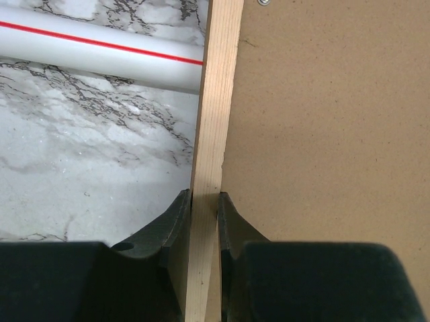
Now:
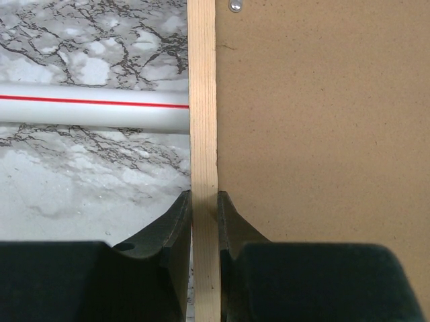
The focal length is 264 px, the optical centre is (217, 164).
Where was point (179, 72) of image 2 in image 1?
[182, 18]
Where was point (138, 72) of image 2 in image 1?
[134, 10]
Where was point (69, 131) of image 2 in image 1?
[44, 71]
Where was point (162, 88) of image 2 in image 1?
[161, 34]
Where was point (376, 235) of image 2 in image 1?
[365, 220]
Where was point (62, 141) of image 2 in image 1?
[35, 82]
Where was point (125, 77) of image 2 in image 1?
[118, 14]
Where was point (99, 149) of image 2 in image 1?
[80, 98]
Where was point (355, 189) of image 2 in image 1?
[355, 173]
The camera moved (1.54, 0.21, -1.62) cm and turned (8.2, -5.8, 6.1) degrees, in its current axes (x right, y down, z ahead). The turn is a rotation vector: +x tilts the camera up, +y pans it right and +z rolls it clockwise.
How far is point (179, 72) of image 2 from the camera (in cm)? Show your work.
Same point in image 1: (182, 18)
Lens distortion: small
With the camera's turn undone = (182, 18) rotated by (-8.2, 5.8, -6.1) degrees = (198, 68)
Disparity in x = 198 - 179 = 19 px
Pixels from centre = 198 - 217 = -19 px
Depth = (focal length * move right - pixels from centre * move ahead) / disparity = (264 * 1.54 - (-19) * (-1.62)) / 19 = (406.56 - 30.78) / 19 = 375.78 / 19 = 19.8 cm
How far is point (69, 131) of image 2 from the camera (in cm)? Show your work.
Same point in image 1: (44, 71)
Lens distortion: small
With the camera's turn undone = (44, 71) rotated by (-8.2, 5.8, -6.1) degrees = (79, 131)
Disparity in x = 79 - 69 = 10 px
Pixels from centre = 79 - 217 = -138 px
Depth = (focal length * move right - pixels from centre * move ahead) / disparity = (264 * 1.54 - (-138) * (-1.62)) / 10 = (406.56 - 223.56) / 10 = 183 / 10 = 18.3 cm
